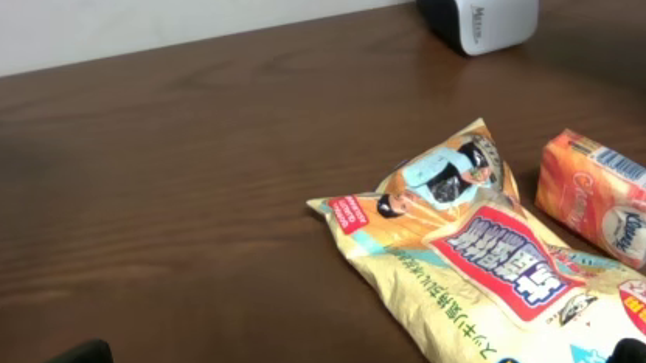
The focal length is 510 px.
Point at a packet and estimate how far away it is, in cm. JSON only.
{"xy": [615, 200], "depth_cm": 26.9}
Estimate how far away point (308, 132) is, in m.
0.416
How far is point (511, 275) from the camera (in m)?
0.240
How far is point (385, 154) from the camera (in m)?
0.386
